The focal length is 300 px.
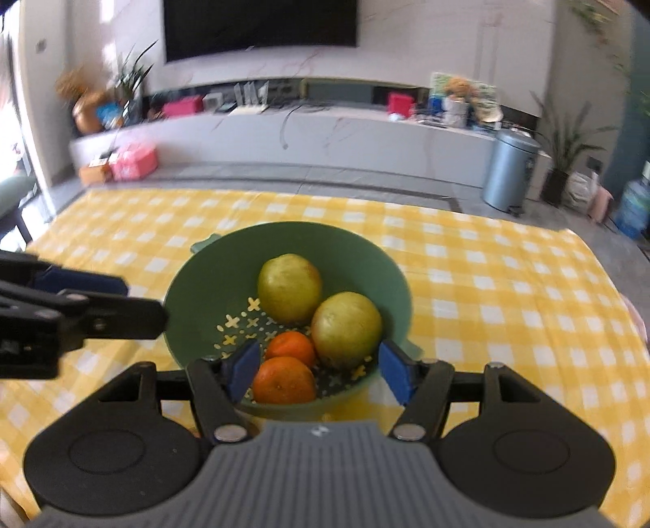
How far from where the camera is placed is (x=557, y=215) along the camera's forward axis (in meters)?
1.370

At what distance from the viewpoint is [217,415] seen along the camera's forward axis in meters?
0.063

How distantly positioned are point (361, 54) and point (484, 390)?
1.825 meters

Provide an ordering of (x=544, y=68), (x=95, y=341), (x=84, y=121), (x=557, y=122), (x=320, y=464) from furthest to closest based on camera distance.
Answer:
(x=84, y=121)
(x=557, y=122)
(x=544, y=68)
(x=95, y=341)
(x=320, y=464)

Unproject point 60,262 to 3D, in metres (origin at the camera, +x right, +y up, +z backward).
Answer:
(-0.443, 0.019, -0.374)

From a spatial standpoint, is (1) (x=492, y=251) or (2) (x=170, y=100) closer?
(1) (x=492, y=251)

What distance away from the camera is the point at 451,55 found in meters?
1.275

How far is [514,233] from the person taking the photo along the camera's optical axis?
1.476 ft

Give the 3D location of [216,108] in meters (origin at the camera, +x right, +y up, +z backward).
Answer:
(-0.658, 1.039, -1.628)

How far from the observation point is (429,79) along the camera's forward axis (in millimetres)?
1407

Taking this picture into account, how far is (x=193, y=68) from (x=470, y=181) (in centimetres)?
185.6

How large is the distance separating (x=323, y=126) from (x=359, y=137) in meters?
0.201

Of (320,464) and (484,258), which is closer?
(320,464)

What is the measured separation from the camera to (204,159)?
1.681 metres

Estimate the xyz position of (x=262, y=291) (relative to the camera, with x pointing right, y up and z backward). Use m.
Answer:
(-0.055, -0.017, -0.283)

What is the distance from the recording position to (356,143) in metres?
1.513

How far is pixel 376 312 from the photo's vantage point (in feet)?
0.828

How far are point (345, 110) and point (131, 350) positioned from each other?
1.661 meters

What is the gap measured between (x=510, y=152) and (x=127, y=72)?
247.5cm

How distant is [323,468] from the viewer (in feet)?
0.145

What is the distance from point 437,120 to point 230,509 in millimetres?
1807

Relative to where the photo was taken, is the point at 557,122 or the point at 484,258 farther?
the point at 557,122

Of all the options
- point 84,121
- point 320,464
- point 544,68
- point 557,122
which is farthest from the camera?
point 84,121
